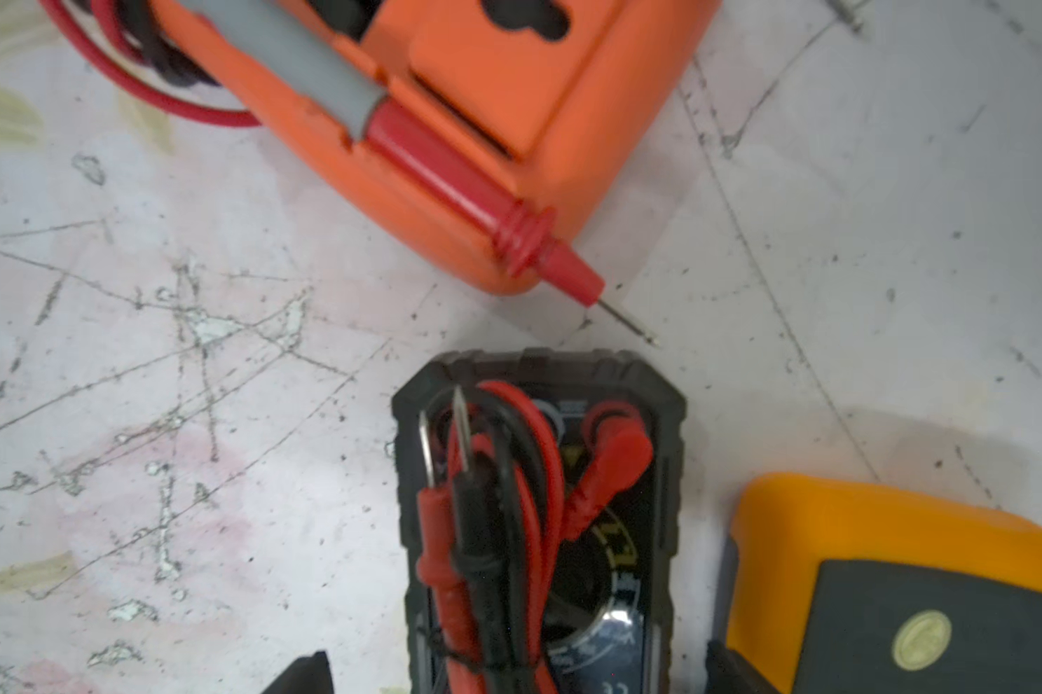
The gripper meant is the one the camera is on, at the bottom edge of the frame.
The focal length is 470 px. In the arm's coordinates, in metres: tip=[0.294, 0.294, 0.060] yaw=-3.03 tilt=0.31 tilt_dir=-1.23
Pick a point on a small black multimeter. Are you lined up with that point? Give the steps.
Small black multimeter: pixel (536, 583)
Where the gripper would land: (512, 679)
Offset right in the picture: about 0.005 m
Offset up in the picture: about 0.023 m
Picture right, in the arm's axes = (cos(yaw), sin(yaw)) = (cos(-3.03), sin(-3.03)) = (-0.994, -0.111)
Picture up, in the arm's axes = (-sin(yaw), cos(yaw)) = (0.111, -0.994)
Move = offset right * picture right + offset up * picture up = 0.005 * (-0.994, -0.111) + 0.023 * (0.111, -0.994) = (-0.002, -0.023) m
Target = tip + move = (0.294, 0.294) + (-0.002, -0.023) = (0.292, 0.271) m
Distance to move = sqrt((-0.002)^2 + (-0.023)^2) = 0.023 m
Lined up (within 0.02 m)? 0.023 >= 0.02, so no
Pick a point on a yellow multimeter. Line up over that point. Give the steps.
Yellow multimeter: pixel (898, 583)
Where the gripper would land: (512, 679)
Offset right in the picture: about 0.079 m
Offset up in the picture: about 0.017 m
Picture right, in the arm's axes = (cos(yaw), sin(yaw)) = (cos(-3.03), sin(-3.03)) = (-0.994, -0.111)
Picture up, in the arm's axes = (-sin(yaw), cos(yaw)) = (0.111, -0.994)
Move = offset right * picture right + offset up * picture up = 0.079 * (-0.994, -0.111) + 0.017 * (0.111, -0.994) = (-0.077, -0.026) m
Target = tip + move = (0.294, 0.294) + (-0.077, -0.026) = (0.217, 0.268) m
Distance to move = sqrt((-0.077)^2 + (-0.026)^2) = 0.081 m
Already lined up (within 0.02 m)? 0.081 >= 0.02, so no
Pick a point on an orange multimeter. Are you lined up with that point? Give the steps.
Orange multimeter: pixel (499, 109)
Where the gripper would land: (512, 679)
Offset right in the picture: about -0.003 m
Offset up in the picture: about 0.100 m
Picture right, in the arm's axes = (cos(yaw), sin(yaw)) = (cos(-3.03), sin(-3.03)) = (-0.994, -0.111)
Picture up, in the arm's axes = (-sin(yaw), cos(yaw)) = (0.111, -0.994)
Move = offset right * picture right + offset up * picture up = -0.003 * (-0.994, -0.111) + 0.100 * (0.111, -0.994) = (0.014, -0.099) m
Target = tip + move = (0.294, 0.294) + (0.014, -0.099) = (0.308, 0.195) m
Distance to move = sqrt(0.014^2 + (-0.099)^2) = 0.100 m
Lined up (within 0.02 m)? 0.100 >= 0.02, so no
